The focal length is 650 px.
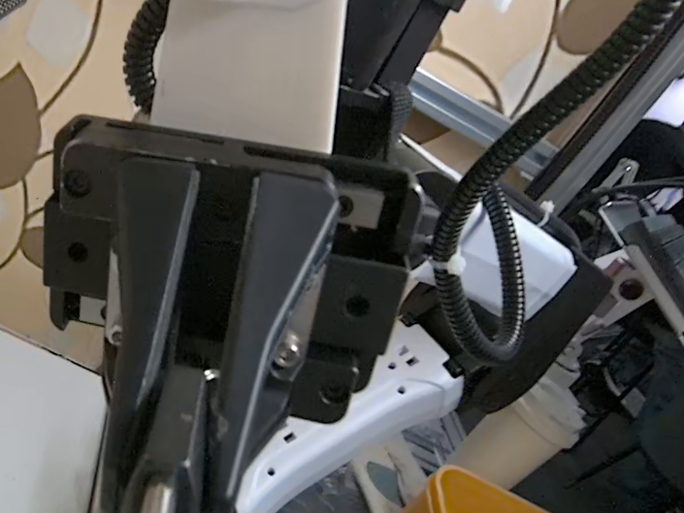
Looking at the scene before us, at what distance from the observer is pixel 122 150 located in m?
0.158

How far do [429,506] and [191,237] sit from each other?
659 mm

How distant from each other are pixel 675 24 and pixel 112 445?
2.249ft

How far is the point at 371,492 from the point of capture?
83.1 centimetres

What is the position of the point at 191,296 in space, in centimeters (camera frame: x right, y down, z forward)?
(-3.4, 0.9, 14.5)

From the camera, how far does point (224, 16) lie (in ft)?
0.522

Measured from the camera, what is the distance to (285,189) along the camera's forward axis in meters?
0.156

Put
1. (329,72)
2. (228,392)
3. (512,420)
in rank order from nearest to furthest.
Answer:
1. (228,392)
2. (329,72)
3. (512,420)

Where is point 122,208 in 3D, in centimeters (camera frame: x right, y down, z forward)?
(-5.0, -1.0, 14.3)

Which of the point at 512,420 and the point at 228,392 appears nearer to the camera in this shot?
the point at 228,392

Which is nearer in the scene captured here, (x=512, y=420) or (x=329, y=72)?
(x=329, y=72)

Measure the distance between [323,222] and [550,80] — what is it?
23.96 inches

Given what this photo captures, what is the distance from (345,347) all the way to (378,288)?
1.8 cm

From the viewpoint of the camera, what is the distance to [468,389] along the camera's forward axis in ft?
1.707

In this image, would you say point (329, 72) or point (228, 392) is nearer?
point (228, 392)

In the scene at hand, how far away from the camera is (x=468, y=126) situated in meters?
0.686

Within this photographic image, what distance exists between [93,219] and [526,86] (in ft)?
1.984

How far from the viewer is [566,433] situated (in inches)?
34.41

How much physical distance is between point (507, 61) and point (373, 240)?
0.548 metres

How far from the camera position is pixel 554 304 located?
49.3 centimetres

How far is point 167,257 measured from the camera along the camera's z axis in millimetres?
137

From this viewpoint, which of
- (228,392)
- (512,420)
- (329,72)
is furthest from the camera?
(512,420)

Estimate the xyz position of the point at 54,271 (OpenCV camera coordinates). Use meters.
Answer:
(-0.084, 0.004, 0.176)
